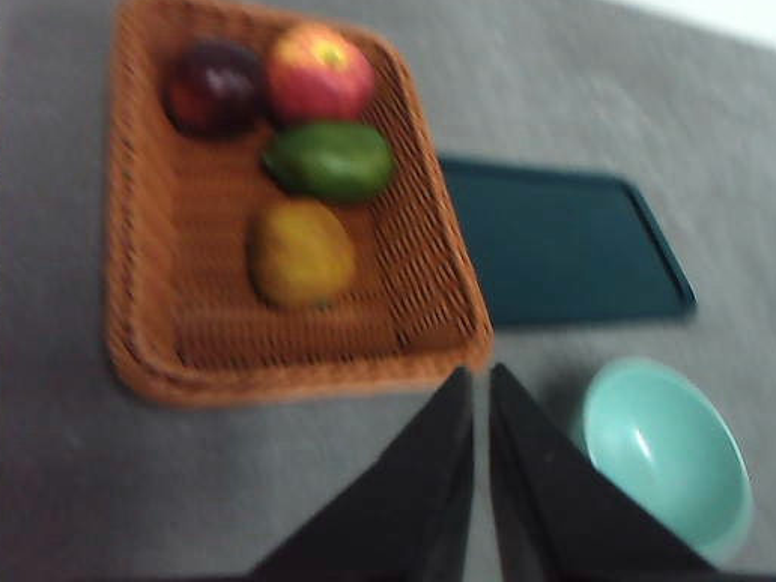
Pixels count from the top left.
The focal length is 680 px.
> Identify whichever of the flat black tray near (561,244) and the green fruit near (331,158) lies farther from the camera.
the flat black tray
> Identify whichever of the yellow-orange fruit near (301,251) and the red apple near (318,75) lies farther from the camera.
the red apple
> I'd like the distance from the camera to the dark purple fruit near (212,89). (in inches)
about 16 in
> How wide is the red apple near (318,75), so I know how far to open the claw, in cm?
about 7 cm
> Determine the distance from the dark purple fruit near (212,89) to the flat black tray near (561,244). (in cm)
about 30 cm
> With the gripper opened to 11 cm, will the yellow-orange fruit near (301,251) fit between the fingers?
yes
